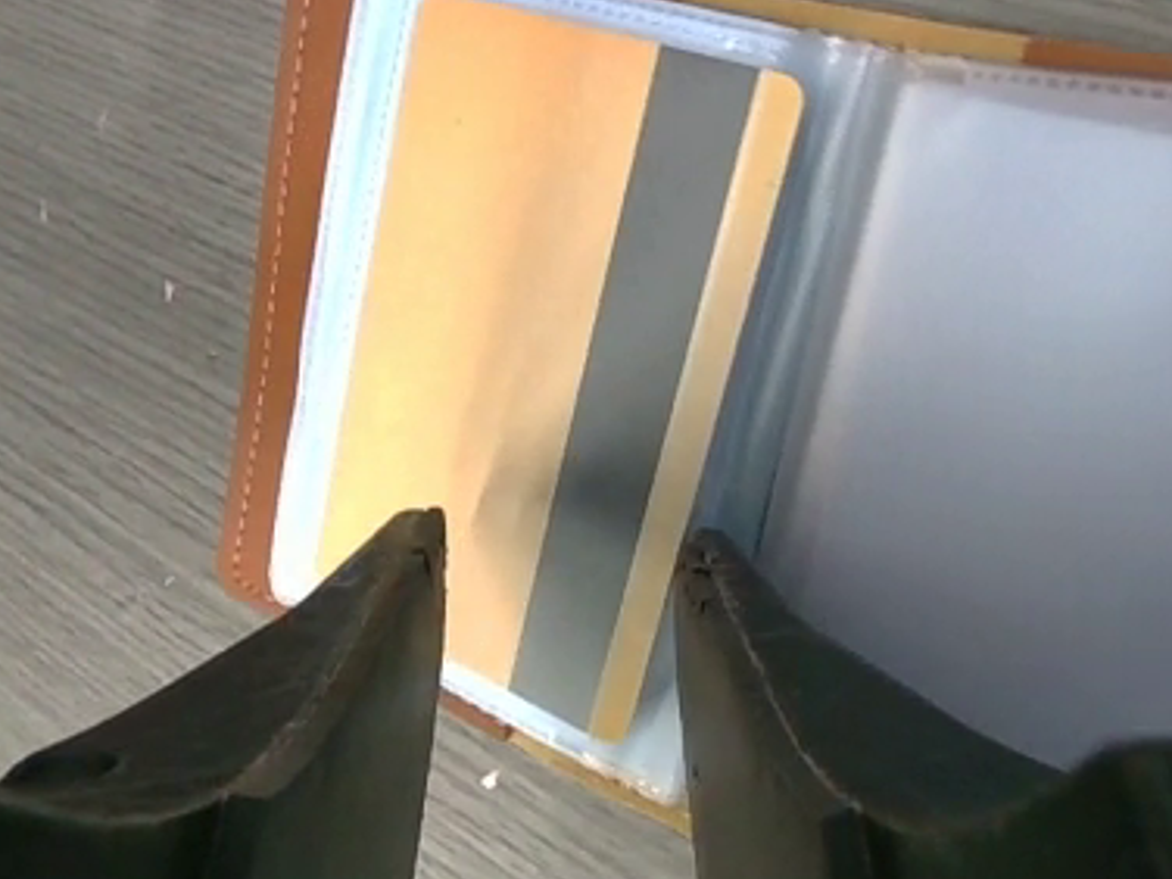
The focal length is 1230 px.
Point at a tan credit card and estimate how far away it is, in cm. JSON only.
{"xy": [584, 176], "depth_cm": 14.7}
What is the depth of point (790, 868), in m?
0.071
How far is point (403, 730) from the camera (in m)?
0.112
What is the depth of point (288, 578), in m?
0.185
